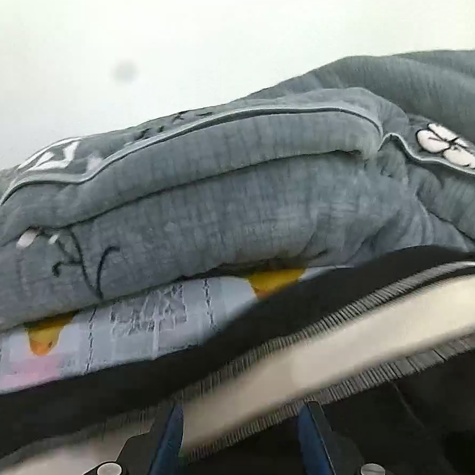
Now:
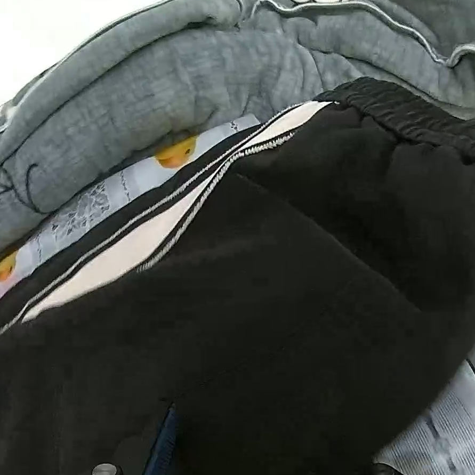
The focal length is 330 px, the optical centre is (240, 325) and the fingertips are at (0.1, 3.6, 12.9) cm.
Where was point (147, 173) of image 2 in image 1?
[238, 299]
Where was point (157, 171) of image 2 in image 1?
[250, 301]
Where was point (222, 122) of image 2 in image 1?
[326, 264]
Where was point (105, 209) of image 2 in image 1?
[180, 322]
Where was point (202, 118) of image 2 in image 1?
[309, 254]
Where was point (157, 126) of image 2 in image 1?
[264, 252]
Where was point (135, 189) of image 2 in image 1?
[220, 311]
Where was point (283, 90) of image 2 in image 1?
[399, 254]
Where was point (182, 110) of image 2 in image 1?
[296, 245]
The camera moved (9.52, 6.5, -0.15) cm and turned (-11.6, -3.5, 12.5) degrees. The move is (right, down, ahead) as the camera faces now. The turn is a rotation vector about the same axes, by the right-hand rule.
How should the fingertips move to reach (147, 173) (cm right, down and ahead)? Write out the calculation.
Same point in image 1: (238, 299)
Lens distortion: too large to triangulate
Estimated depth ~ 28.6 cm
Right of the camera ~ -9.0 cm
Down from the camera ~ -14.7 cm
Offset = (right, down, depth) - fingertips = (-9.0, -14.7, 28.6) - (0.1, 3.6, 12.9) = (-9.1, -18.3, 15.7) cm
Between the fingers? no
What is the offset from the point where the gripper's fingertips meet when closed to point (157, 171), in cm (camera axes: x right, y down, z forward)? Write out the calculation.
Same point in image 1: (250, 301)
Lens distortion: too large to triangulate
Estimated depth ~ 28.1 cm
Right of the camera ~ -7.9 cm
Down from the camera ~ -14.5 cm
Offset = (right, down, depth) - fingertips = (-7.9, -14.5, 28.1) - (0.1, 3.6, 12.9) = (-8.0, -18.1, 15.2) cm
Between the fingers? no
